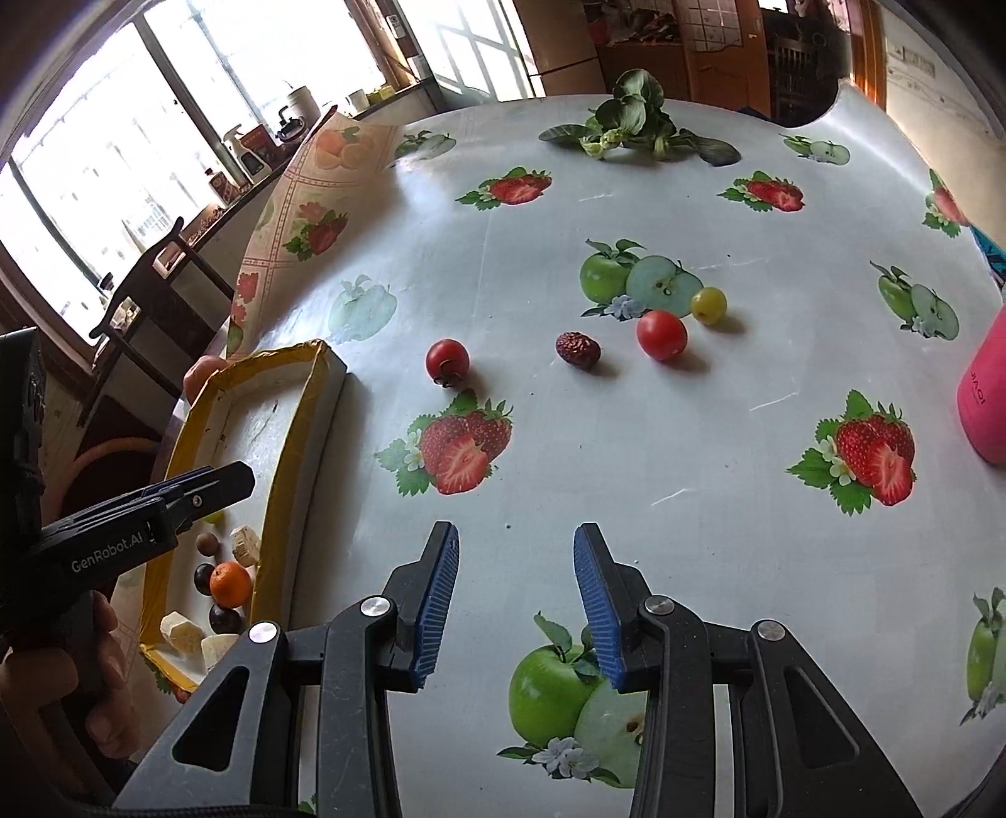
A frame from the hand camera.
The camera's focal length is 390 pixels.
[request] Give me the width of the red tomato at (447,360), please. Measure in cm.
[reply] It measures about 3.2 centimeters.
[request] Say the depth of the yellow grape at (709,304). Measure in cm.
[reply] The depth is 21.3 centimeters.
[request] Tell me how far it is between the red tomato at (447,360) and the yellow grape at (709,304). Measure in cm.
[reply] They're about 17.3 centimeters apart.
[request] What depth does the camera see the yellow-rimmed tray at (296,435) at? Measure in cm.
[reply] About 23.8 centimeters from the camera.
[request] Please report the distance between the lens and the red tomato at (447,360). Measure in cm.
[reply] 24.4 centimeters or so.
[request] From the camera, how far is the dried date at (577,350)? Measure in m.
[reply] Close to 0.227 meters.
